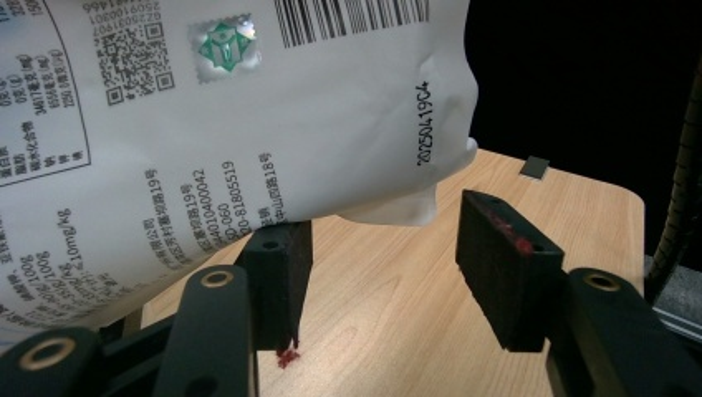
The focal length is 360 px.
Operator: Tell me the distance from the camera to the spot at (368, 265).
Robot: Around 24 centimetres
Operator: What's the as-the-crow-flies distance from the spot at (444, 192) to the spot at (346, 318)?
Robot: Around 16 centimetres
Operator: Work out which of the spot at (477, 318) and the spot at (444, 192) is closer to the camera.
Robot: The spot at (477, 318)
